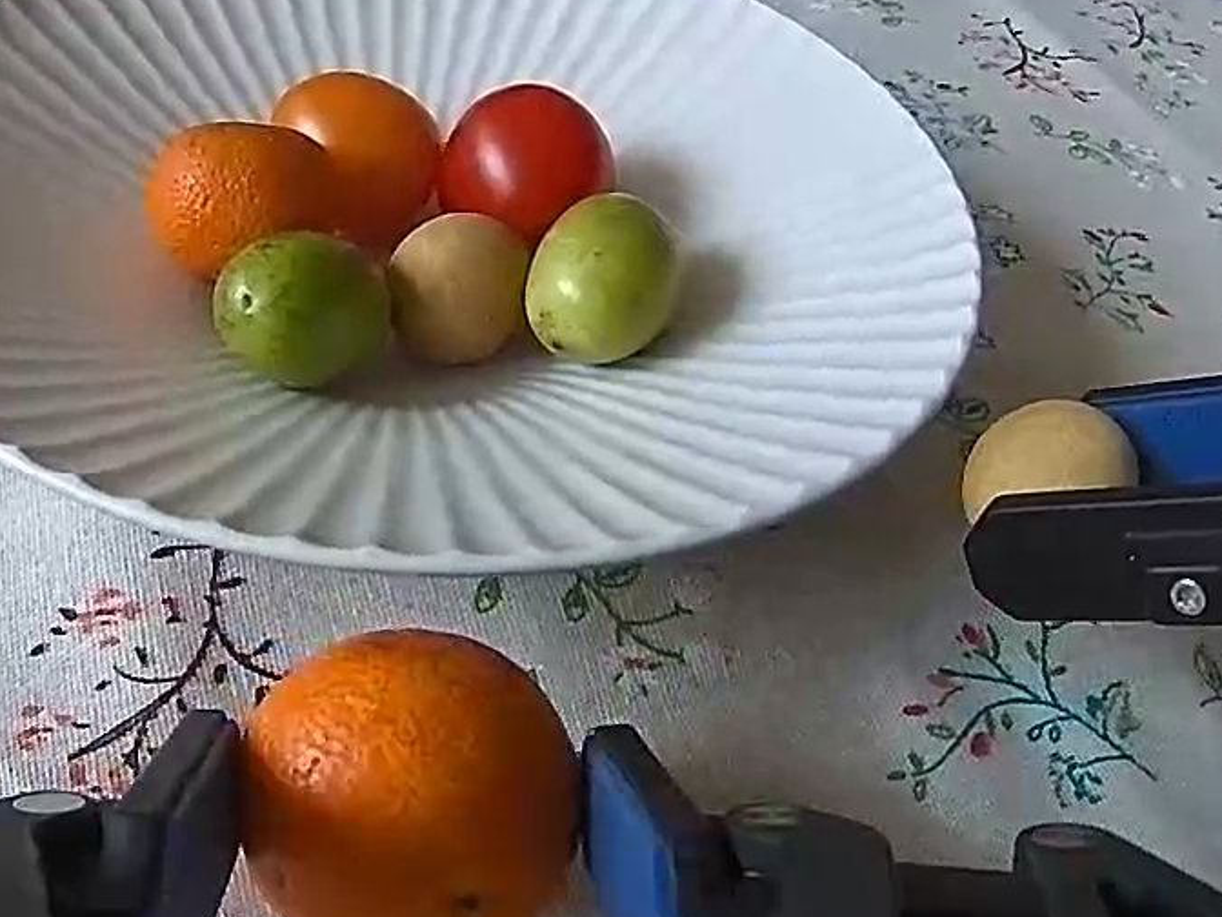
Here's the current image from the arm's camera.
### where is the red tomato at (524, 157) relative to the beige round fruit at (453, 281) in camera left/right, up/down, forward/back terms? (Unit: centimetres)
right: 1.4, up: 2.6 and forward: 1.5

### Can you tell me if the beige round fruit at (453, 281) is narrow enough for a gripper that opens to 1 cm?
nope

